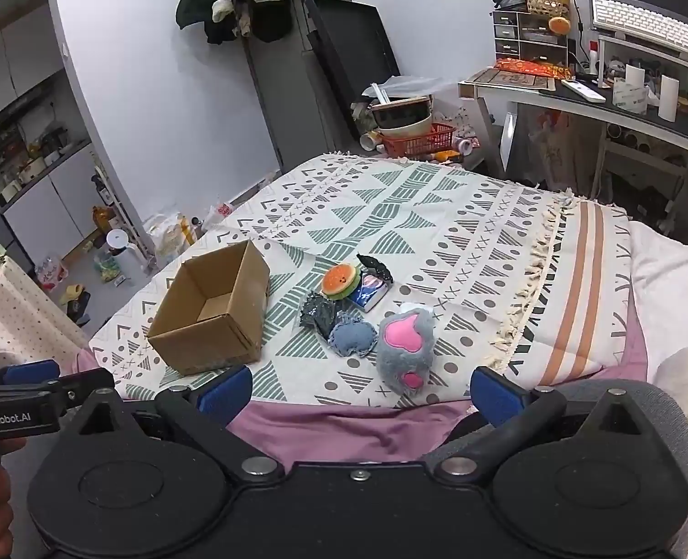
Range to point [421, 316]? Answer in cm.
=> 38.4 cm
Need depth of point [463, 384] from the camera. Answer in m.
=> 0.371 m
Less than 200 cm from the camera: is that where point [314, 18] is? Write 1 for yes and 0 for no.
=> 1
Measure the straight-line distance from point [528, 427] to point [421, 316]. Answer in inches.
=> 12.7 in
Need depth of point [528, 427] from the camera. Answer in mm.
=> 65 mm
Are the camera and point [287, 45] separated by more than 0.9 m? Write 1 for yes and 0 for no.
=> 1
